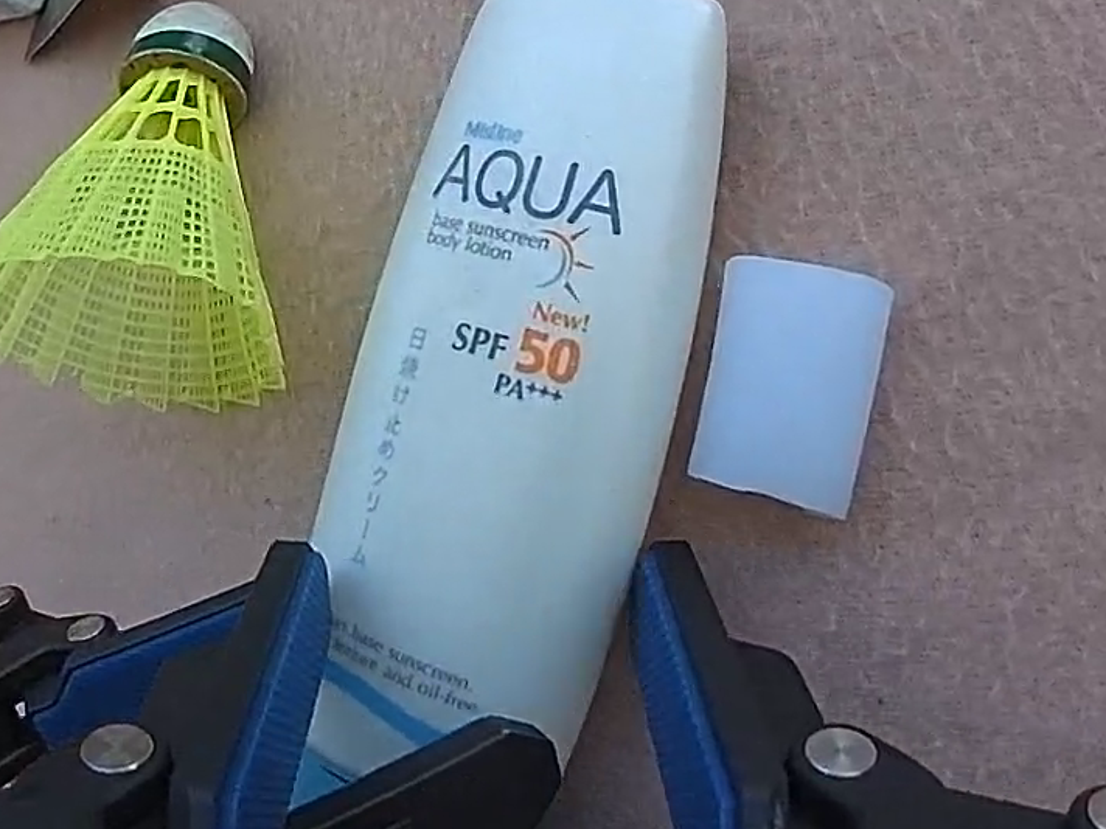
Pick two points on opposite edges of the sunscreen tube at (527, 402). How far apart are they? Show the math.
Physical span ≈ 4.1 cm
Endpoints: (358, 360), (668, 437)
Span in pixels = √((668 - 358)² + (437 - 360)²) = 319 px
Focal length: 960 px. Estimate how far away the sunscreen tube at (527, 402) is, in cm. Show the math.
Depth = focal length · physical span / span in pixels = 960 · 4.1 / 319 = 12.3 cm
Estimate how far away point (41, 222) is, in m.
0.146
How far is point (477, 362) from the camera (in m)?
0.119
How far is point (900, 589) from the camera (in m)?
0.108
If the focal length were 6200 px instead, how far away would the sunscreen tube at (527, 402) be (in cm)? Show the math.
Depth = focal length · physical span / span in pixels = 6200 · 4.1 / 319 = 79.7 cm
